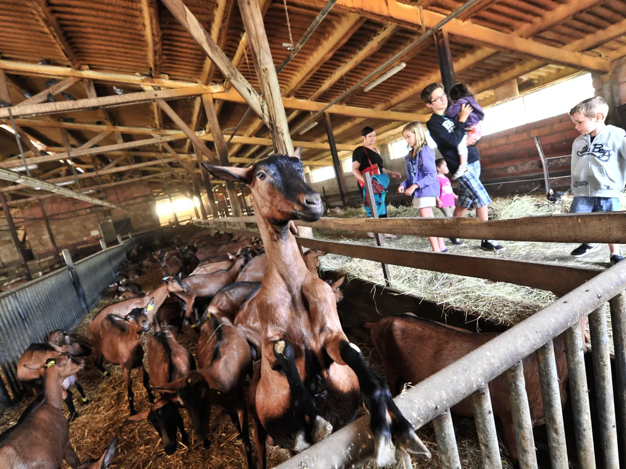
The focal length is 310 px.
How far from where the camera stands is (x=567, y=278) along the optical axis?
1.67 metres

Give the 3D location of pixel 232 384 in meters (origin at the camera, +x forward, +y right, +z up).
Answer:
(2.72, -0.71, -1.31)

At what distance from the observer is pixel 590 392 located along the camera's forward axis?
181 cm

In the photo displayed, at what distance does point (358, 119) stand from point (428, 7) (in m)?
8.33

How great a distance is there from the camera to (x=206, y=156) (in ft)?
34.5

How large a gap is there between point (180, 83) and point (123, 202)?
21107 millimetres

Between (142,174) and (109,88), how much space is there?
58.7 feet

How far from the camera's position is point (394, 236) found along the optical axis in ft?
18.1

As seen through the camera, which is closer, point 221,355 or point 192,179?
point 221,355

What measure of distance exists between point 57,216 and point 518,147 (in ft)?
92.1

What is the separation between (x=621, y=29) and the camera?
24.4ft

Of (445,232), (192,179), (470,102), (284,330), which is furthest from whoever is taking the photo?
(192,179)

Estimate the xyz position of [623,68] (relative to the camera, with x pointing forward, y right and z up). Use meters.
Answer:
(8.73, 8.42, 4.51)

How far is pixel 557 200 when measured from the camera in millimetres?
5489

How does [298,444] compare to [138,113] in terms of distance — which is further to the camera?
[138,113]

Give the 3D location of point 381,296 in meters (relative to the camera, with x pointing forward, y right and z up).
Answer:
(3.28, 0.71, -0.65)

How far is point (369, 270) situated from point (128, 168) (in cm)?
1475

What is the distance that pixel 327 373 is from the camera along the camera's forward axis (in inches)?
67.8

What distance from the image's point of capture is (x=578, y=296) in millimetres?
1094

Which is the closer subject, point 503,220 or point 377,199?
point 503,220

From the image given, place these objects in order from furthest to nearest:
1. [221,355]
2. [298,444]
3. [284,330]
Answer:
[221,355] > [284,330] > [298,444]

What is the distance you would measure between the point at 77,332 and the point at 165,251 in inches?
202

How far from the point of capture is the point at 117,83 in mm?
8440
